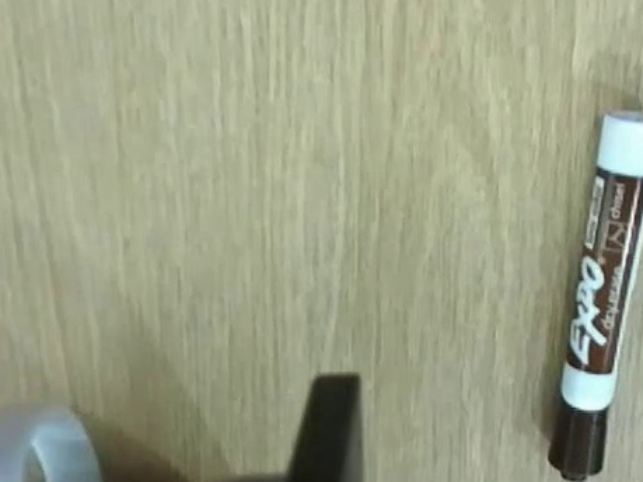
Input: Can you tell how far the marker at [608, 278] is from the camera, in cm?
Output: 29.2 centimeters.
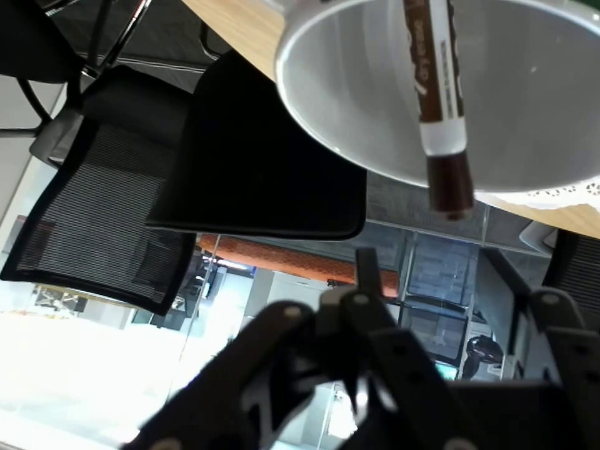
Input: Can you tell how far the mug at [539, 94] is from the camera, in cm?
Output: 17.8 centimeters.
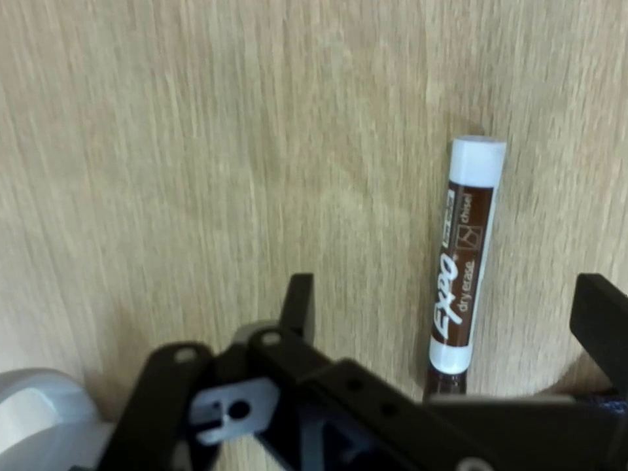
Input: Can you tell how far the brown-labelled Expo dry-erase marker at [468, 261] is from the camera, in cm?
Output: 16.4 centimeters.
